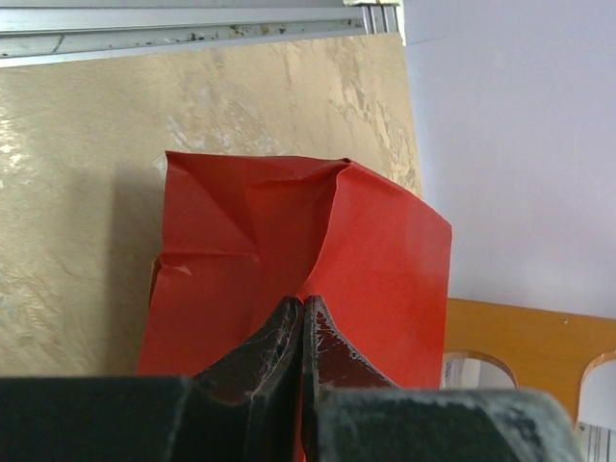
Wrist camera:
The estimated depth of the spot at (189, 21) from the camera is 0.257 metres.
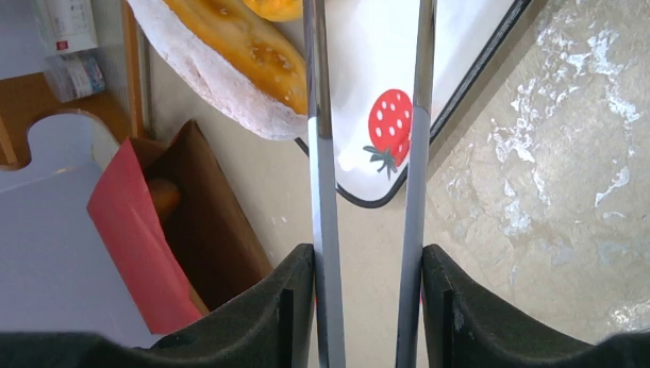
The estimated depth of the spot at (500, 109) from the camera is 0.240 metres.
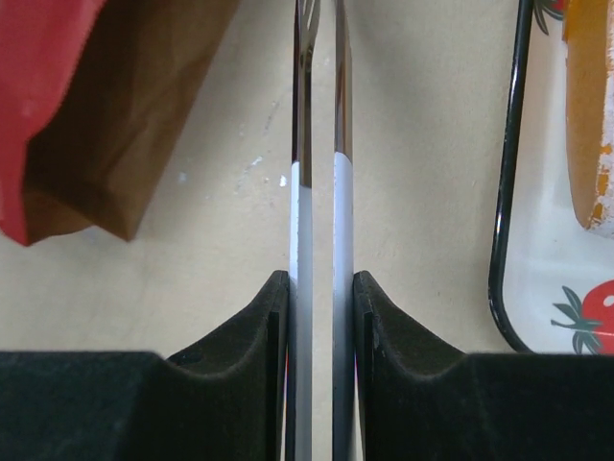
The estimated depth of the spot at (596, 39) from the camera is 0.156 metres.
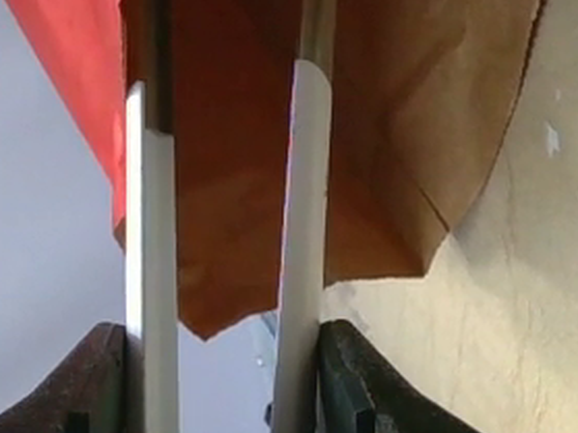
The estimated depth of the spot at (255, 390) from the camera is 0.792 metres.
